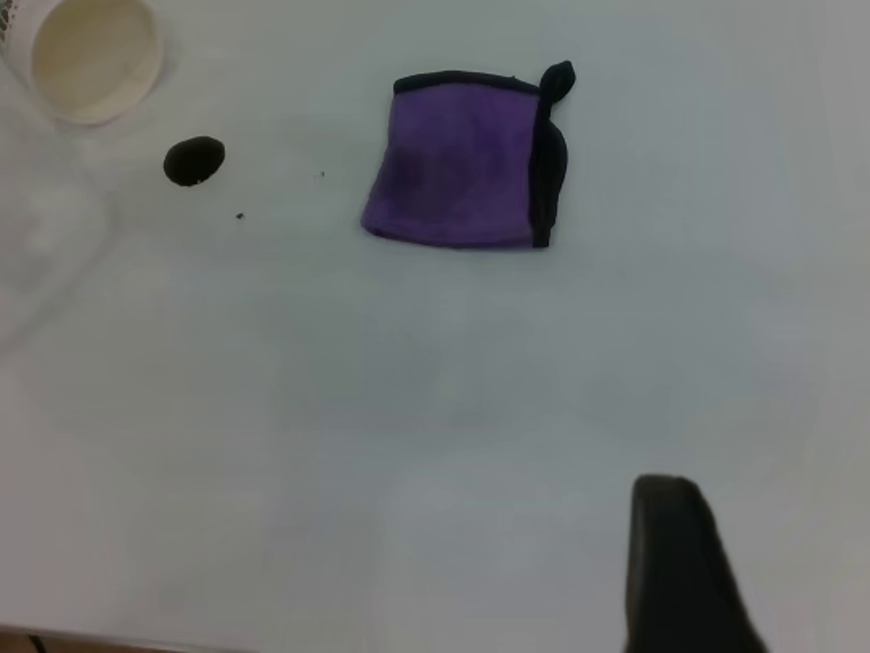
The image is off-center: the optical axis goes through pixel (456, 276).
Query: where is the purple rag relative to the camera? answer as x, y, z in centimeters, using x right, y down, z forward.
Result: (0.9, -6.1, 58.5)
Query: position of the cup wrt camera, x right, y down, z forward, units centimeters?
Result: (-22.6, -14.2, 59.5)
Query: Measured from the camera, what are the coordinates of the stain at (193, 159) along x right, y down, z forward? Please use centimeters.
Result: (-16.4, -7.3, 61.2)
